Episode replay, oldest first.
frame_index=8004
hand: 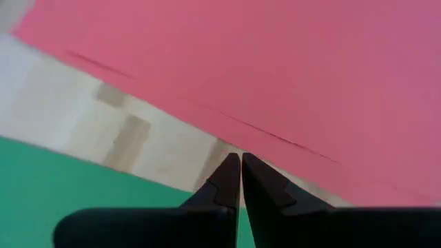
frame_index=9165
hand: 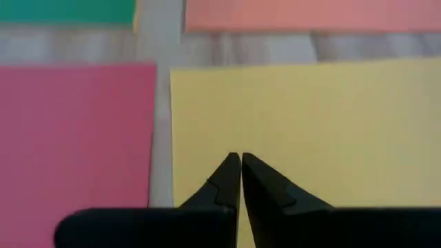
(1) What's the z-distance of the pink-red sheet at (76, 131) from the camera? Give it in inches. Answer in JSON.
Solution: {"value_in": 7.1}
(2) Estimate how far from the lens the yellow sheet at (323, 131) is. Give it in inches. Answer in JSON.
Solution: {"value_in": 7.5}
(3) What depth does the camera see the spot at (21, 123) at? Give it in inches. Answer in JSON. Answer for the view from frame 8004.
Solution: {"value_in": 5.7}
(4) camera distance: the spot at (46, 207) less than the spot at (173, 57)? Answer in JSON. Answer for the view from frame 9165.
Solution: {"value": true}
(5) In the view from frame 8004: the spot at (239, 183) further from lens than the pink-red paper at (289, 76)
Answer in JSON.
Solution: {"value": false}
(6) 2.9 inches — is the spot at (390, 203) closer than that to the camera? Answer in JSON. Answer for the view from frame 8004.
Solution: {"value": false}
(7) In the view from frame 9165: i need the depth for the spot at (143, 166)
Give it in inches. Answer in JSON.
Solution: {"value_in": 6.8}
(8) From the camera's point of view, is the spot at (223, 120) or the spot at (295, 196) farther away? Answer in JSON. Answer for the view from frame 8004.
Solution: {"value": "spot at (223, 120)"}
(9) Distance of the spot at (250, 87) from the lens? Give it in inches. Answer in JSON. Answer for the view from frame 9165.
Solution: {"value_in": 8.0}
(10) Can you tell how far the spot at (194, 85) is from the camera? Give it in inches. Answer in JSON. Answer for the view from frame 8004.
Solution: {"value_in": 6.0}
